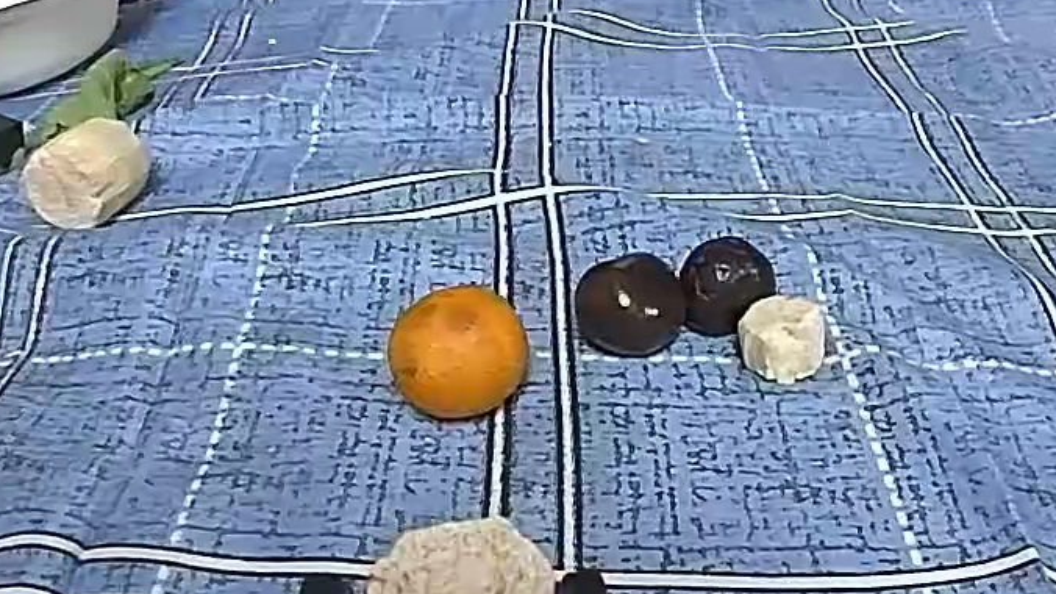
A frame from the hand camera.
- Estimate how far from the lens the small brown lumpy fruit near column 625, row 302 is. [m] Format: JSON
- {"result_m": 0.230}
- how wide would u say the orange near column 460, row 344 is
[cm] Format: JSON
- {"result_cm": 3.2}
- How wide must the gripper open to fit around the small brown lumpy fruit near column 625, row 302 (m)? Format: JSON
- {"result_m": 0.027}
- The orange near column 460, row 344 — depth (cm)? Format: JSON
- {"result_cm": 21.3}
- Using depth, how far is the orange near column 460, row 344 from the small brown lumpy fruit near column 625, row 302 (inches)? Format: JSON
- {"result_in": 1.8}
